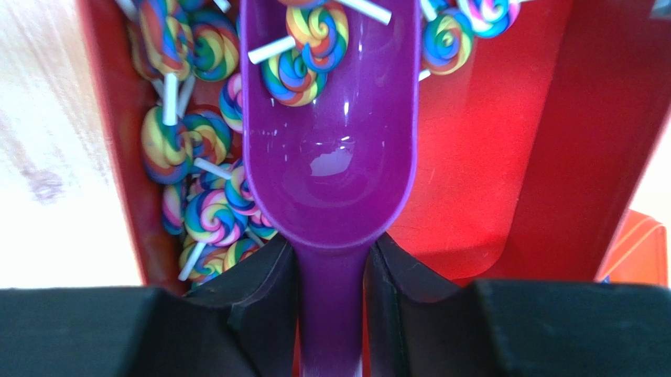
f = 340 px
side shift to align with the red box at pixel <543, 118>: 11.6 centimetres to the right
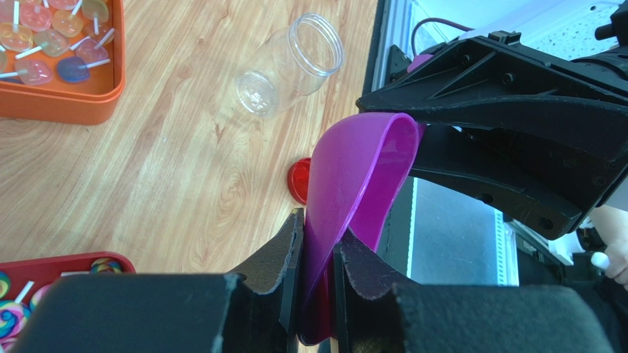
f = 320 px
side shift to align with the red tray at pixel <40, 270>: 20.7 centimetres to the left
